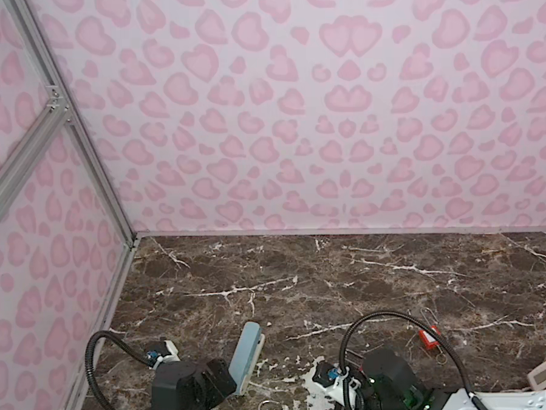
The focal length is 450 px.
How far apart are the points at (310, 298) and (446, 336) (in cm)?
32.5
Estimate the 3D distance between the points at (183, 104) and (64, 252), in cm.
41.5
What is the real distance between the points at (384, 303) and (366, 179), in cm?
31.6
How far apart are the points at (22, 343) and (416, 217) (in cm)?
95.0
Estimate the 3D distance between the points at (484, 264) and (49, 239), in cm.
100.9
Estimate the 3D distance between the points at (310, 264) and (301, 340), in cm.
22.5
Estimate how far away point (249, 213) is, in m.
1.223
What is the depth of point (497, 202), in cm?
120.1
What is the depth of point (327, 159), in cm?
109.9
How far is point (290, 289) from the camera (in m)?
1.107
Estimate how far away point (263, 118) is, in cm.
101.8
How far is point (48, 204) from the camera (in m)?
0.937
